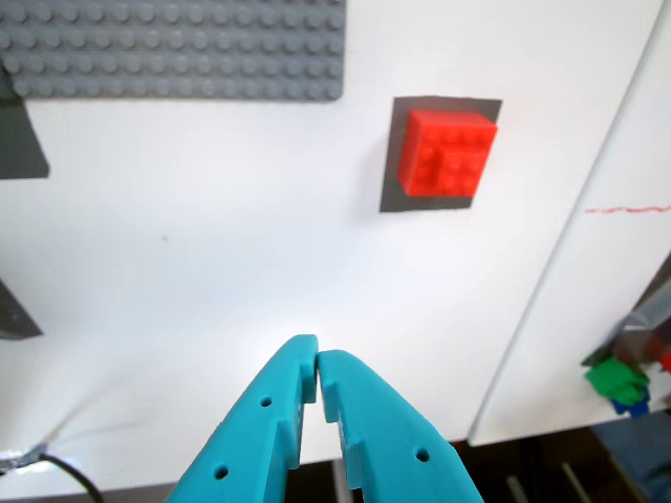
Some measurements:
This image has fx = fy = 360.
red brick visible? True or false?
true

